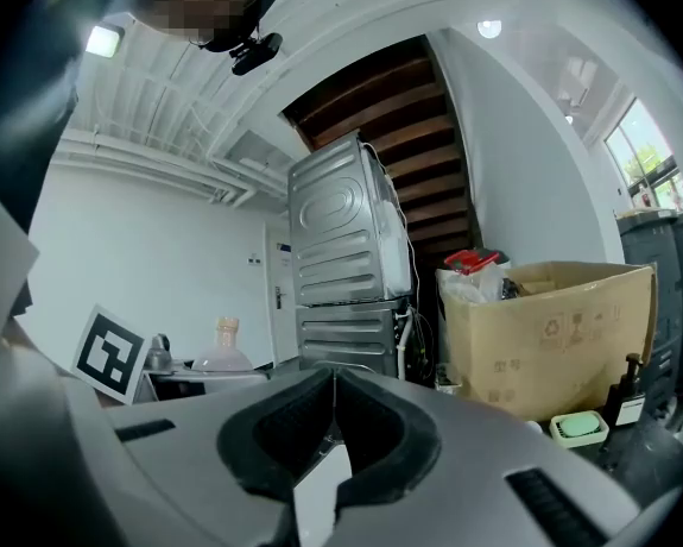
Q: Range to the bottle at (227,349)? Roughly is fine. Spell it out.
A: seventeen centimetres
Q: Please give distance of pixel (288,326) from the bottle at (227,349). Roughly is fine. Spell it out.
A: two hundred fifty-six centimetres
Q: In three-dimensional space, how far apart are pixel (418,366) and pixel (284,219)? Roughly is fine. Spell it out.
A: two hundred eighty centimetres
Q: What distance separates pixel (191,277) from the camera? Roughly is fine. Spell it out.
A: one hundred fifty-eight centimetres
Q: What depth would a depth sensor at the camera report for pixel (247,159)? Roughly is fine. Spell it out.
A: one hundred forty-eight centimetres
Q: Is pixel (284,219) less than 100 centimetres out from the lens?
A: no
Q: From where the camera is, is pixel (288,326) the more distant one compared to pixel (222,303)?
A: yes
